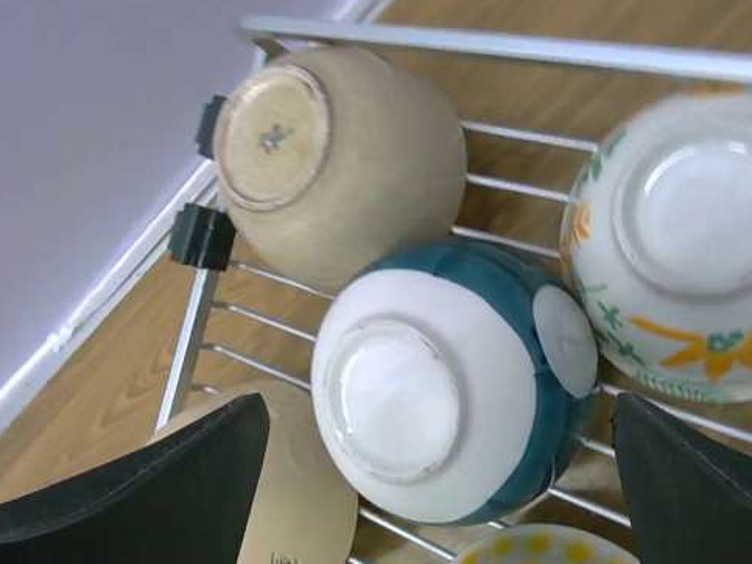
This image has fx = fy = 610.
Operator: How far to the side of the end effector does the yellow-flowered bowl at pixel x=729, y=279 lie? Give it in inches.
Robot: right: 3 inches
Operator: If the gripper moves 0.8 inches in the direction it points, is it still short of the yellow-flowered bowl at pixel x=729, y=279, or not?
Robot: yes
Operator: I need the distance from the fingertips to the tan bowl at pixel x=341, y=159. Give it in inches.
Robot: 5 inches
